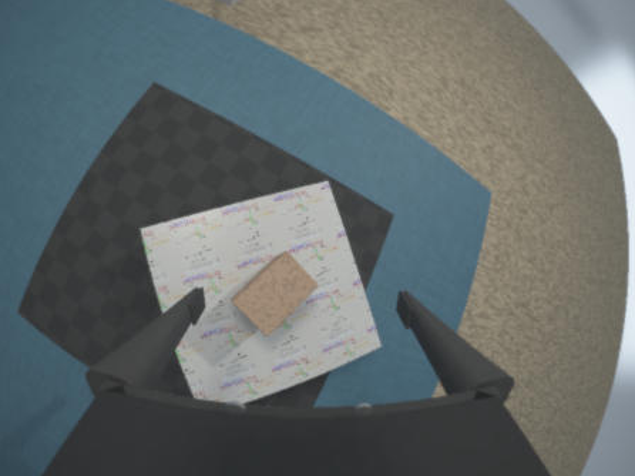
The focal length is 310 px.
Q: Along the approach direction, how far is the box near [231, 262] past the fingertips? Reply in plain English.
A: The forward offset of the box near [231, 262] from the gripper's fingertips along the gripper's axis is 12.2 cm.
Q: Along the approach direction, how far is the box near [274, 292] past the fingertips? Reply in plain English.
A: The forward offset of the box near [274, 292] from the gripper's fingertips along the gripper's axis is 7.8 cm.
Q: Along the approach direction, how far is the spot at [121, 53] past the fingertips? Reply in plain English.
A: The forward offset of the spot at [121, 53] from the gripper's fingertips along the gripper's axis is 24.7 cm.
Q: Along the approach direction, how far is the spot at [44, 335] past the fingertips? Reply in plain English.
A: The forward offset of the spot at [44, 335] from the gripper's fingertips along the gripper's axis is 7.0 cm.
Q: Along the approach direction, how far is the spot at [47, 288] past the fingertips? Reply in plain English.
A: The forward offset of the spot at [47, 288] from the gripper's fingertips along the gripper's axis is 9.5 cm.
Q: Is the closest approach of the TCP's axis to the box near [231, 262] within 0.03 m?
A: no
